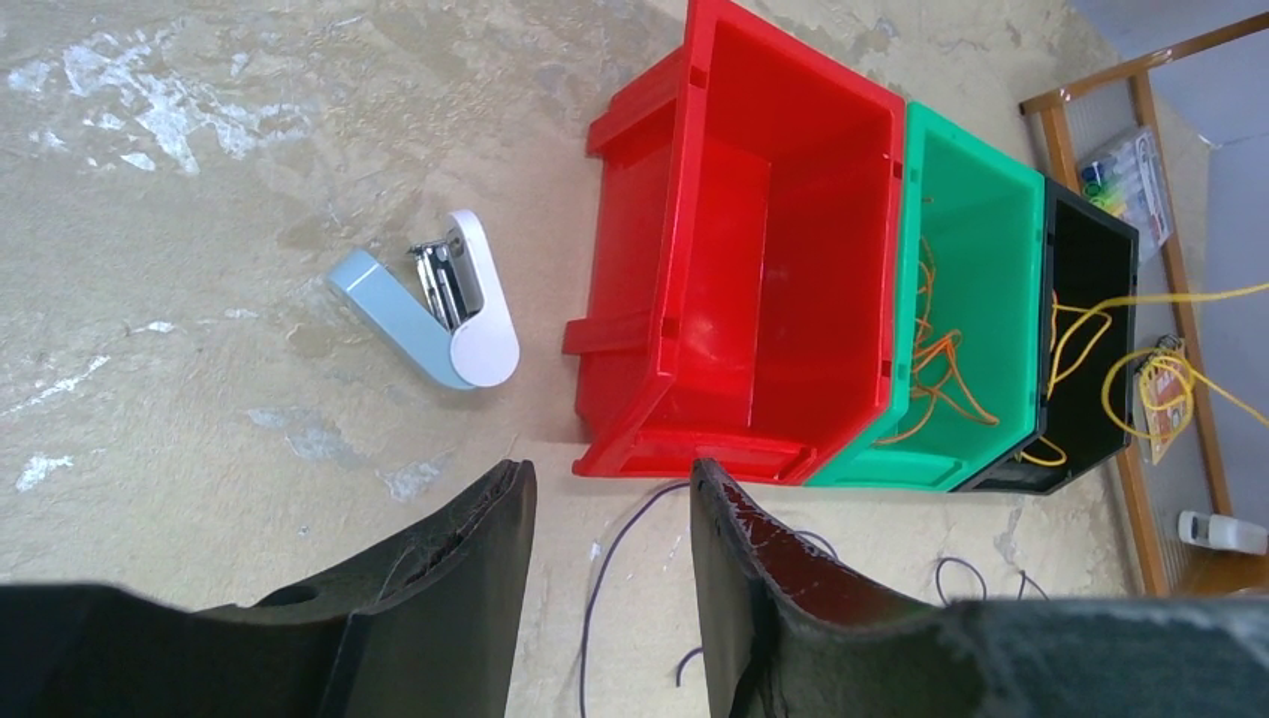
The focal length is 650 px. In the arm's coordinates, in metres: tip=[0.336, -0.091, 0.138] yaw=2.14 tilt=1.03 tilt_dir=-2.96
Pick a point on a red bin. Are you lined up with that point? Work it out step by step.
Red bin: pixel (734, 343)
Going straight down, the gripper lands at: (451, 450)
Error right in the picture ≈ 0.142 m
Error up in the picture ≈ 0.051 m
Picture right, in the arm's axes = (cos(yaw), sin(yaw)) = (cos(2.14), sin(2.14)) = (-0.539, 0.842)
Picture up, in the arm's axes = (-sin(yaw), cos(yaw)) = (-0.842, -0.539)
Move = error right × picture right + error up × picture up = 0.142 × (-0.539, 0.842) + 0.051 × (-0.842, -0.539) = (-0.119, 0.092) m
New position = tip + move = (0.336, -0.091) + (-0.119, 0.092) = (0.217, 0.001) m
Length of the move = √((-0.119)² + 0.092²) = 0.150 m
Lined up (within 0.02 m)? 0.150 ≥ 0.02, so no
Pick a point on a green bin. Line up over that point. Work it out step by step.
Green bin: pixel (971, 193)
Going straight down, the gripper lands at: (451, 450)
Error right in the picture ≈ 0.263 m
Error up in the picture ≈ 0.137 m
Picture right, in the arm's axes = (cos(yaw), sin(yaw)) = (cos(2.14), sin(2.14)) = (-0.539, 0.842)
Picture up, in the arm's axes = (-sin(yaw), cos(yaw)) = (-0.842, -0.539)
Move = error right × picture right + error up × picture up = 0.263 × (-0.539, 0.842) + 0.137 × (-0.842, -0.539) = (-0.257, 0.148) m
New position = tip + move = (0.336, -0.091) + (-0.257, 0.148) = (0.079, 0.057) m
Length of the move = √((-0.257)² + 0.148²) = 0.297 m
Lined up to begin with (within 0.02 m)? 0.297 ≥ 0.02, so no
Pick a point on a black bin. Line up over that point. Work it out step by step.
Black bin: pixel (1094, 240)
Going straight down, the gripper lands at: (451, 450)
Error right in the picture ≈ 0.386 m
Error up in the picture ≈ 0.128 m
Picture right, in the arm's axes = (cos(yaw), sin(yaw)) = (cos(2.14), sin(2.14)) = (-0.539, 0.842)
Picture up, in the arm's axes = (-sin(yaw), cos(yaw)) = (-0.842, -0.539)
Move = error right × picture right + error up × picture up = 0.386 × (-0.539, 0.842) + 0.128 × (-0.842, -0.539) = (-0.316, 0.256) m
New position = tip + move = (0.336, -0.091) + (-0.316, 0.256) = (0.020, 0.165) m
Length of the move = √((-0.316)² + 0.256²) = 0.407 m
Lined up to begin with (within 0.02 m)? 0.407 ≥ 0.02, so no
